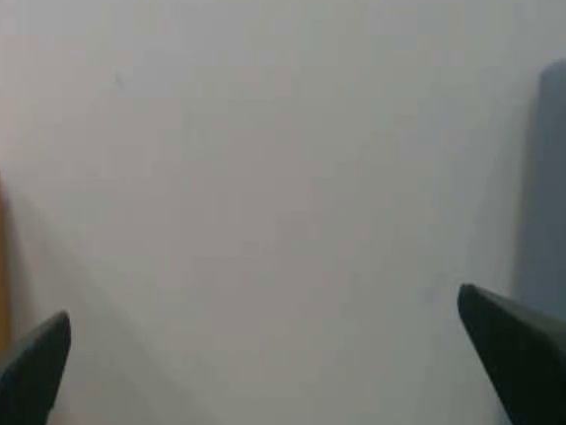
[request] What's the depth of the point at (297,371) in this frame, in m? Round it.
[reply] 0.82
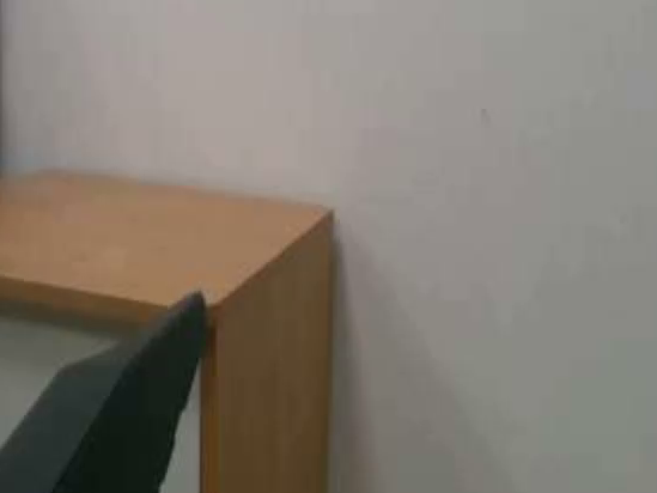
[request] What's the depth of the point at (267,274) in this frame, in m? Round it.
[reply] 0.52
